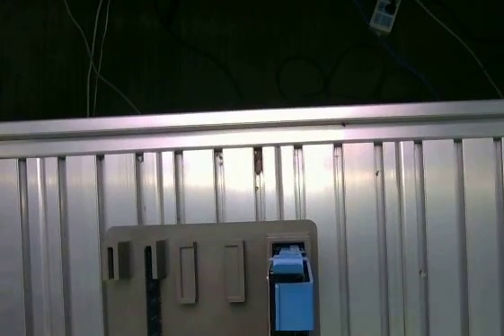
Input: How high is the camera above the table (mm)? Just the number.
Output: 355
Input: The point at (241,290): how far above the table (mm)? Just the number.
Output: 21
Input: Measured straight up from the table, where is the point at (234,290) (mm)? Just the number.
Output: 18
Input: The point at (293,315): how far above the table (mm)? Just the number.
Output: 160
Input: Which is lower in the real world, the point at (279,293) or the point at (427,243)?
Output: point at (427,243)
